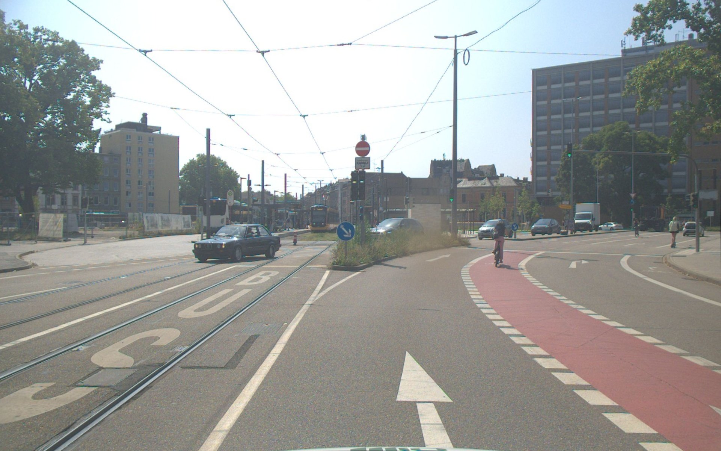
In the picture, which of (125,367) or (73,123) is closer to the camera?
(125,367)

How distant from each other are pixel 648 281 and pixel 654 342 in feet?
33.2

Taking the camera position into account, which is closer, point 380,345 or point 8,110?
point 380,345

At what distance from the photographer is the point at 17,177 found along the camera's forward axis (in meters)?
58.4

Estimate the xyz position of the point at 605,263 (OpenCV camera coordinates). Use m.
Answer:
(9.32, 1.55, 23.67)

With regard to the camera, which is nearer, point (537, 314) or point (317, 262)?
point (537, 314)

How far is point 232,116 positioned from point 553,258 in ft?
48.1

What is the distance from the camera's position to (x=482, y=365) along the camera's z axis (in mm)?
6335

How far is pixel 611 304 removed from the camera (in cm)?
1188

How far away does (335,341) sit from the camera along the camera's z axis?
24.8 ft

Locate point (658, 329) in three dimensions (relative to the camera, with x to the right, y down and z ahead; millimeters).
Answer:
(4329, 1511, 8974)

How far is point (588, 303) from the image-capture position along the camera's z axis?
469 inches

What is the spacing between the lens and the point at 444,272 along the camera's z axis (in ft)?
60.2

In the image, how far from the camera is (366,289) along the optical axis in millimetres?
13595

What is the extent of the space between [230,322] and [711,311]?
343 inches

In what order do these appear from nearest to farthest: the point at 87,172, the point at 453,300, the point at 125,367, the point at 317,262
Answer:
the point at 125,367 < the point at 453,300 < the point at 317,262 < the point at 87,172

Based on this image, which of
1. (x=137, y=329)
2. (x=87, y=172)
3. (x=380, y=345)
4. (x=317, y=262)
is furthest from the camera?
(x=87, y=172)

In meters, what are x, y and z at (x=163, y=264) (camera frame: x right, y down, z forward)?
(-7.07, 1.40, 21.10)

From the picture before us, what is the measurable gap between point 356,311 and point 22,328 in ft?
16.1

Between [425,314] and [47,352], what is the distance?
5502mm

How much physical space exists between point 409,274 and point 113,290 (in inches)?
307

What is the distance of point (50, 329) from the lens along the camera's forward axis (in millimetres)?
8128

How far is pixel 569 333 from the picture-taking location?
27.6 feet
